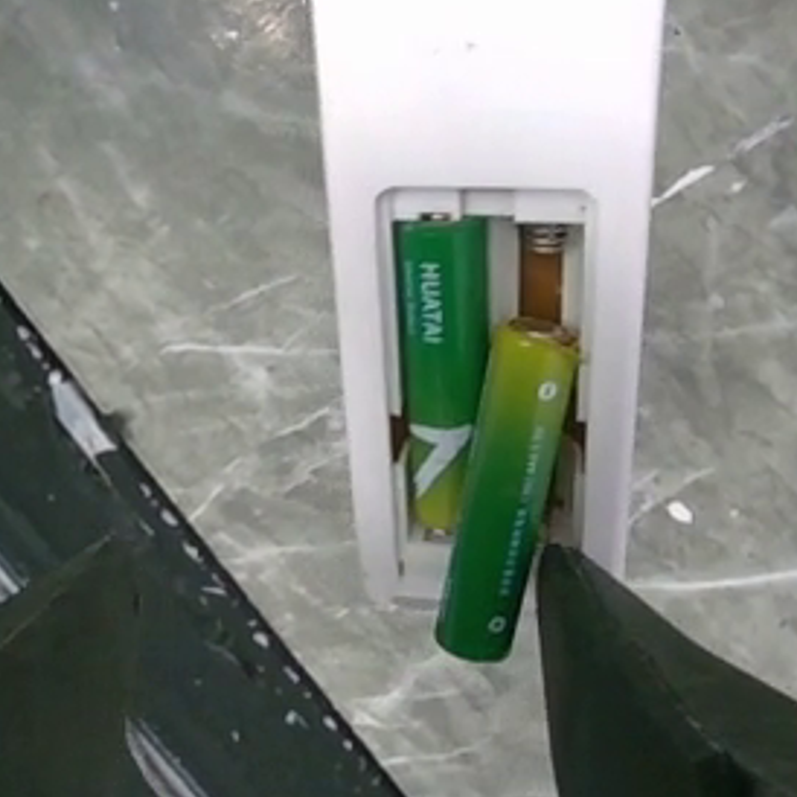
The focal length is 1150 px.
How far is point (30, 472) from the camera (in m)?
0.37
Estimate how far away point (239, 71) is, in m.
0.31
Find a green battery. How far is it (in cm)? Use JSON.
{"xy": [536, 356], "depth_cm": 12.9}
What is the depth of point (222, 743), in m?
0.40
